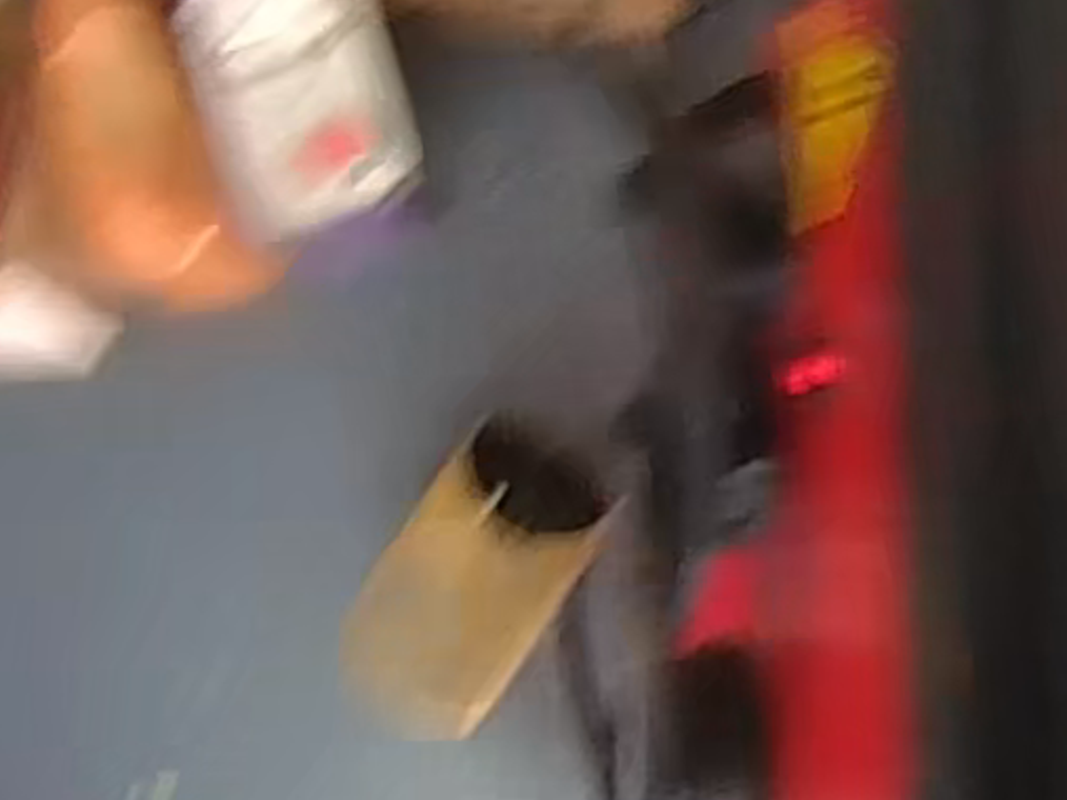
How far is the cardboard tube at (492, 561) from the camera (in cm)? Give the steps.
Edges: (569, 449), (383, 722)
Physical size: about 21.6 cm
Size in the image = sqrt((569 - 383)^2 + (722 - 449)^2) = 330 px
Focal length: about 1410 px
Distance from the camera = focal length * physical size / size in the image = 1410 * 21.6 / 330 = 92.3 cm
